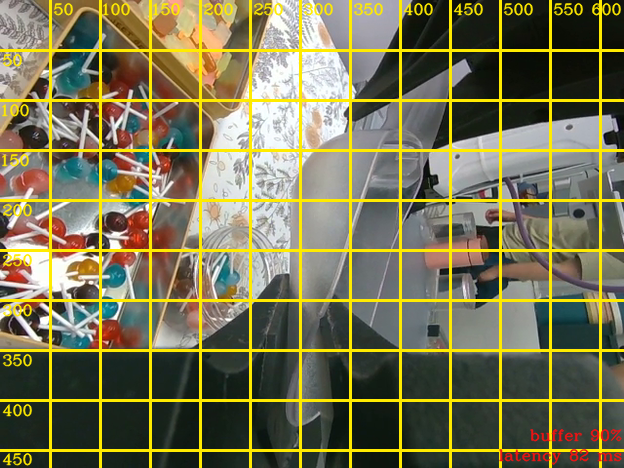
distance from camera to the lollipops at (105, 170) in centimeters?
~25.7 cm
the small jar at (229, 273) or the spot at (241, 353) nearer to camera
the spot at (241, 353)
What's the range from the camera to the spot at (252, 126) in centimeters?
~42.6 cm
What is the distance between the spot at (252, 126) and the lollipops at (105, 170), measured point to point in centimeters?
~20.1 cm
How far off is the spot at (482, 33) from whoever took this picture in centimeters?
~15.1 cm
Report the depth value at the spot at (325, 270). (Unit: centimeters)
~11.8 cm
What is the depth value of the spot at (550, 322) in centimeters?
~204.7 cm
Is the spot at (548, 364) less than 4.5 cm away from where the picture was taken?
yes
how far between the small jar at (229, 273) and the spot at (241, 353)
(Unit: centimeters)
~25.6 cm
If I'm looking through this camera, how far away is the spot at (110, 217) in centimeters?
~25.5 cm
